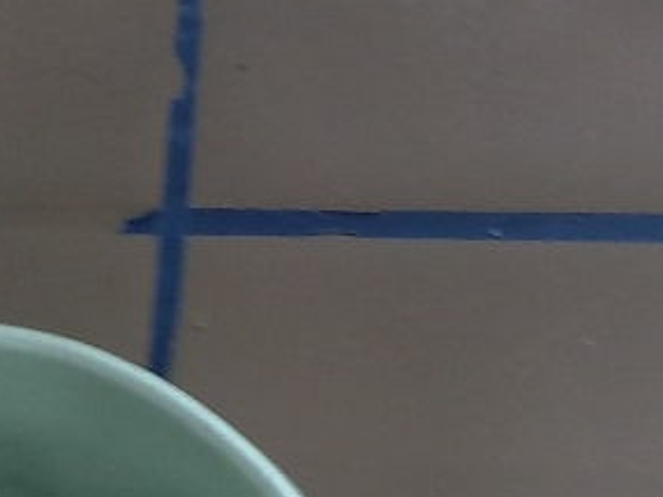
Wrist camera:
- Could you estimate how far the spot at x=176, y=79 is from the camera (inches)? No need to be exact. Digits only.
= 15
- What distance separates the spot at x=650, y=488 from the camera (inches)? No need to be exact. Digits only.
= 14
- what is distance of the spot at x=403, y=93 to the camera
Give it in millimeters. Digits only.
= 378
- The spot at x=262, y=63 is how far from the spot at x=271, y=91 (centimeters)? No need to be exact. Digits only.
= 1
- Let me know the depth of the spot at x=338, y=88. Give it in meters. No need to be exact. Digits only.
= 0.38
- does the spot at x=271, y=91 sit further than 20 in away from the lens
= no
